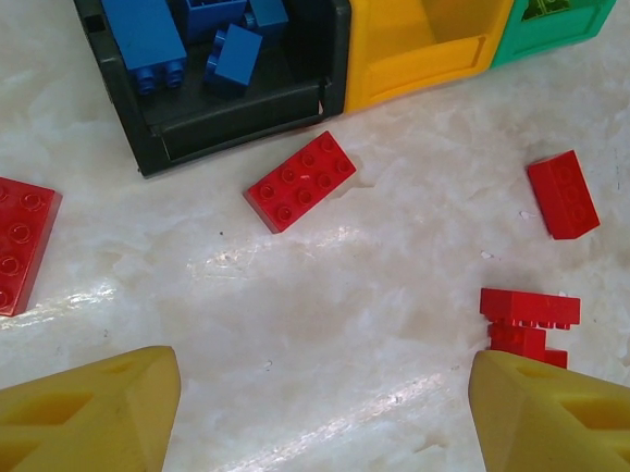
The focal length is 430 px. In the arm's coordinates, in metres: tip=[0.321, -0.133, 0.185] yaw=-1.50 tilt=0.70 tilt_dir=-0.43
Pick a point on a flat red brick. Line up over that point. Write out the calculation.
Flat red brick: pixel (300, 181)
Going straight down, the gripper lands at: (215, 311)
Offset right in the image ≈ 0.044 m
Offset up in the image ≈ 0.078 m
Image right, in the arm's axes = (cos(yaw), sin(yaw)) = (cos(-1.50), sin(-1.50)) = (0.071, -0.997)
Image up, in the arm's axes = (-sin(yaw), cos(yaw)) = (0.997, 0.071)
Move = offset right × image right + offset up × image up = 0.044 × (0.071, -0.997) + 0.078 × (0.997, 0.071) = (0.081, -0.038) m
Target = tip + move = (0.321, -0.133) + (0.081, -0.038) = (0.402, -0.171) m
Length of the move = √(0.081² + (-0.038)²) = 0.089 m
Lined up before the move (within 0.02 m)? 0.089 ≥ 0.02, so no
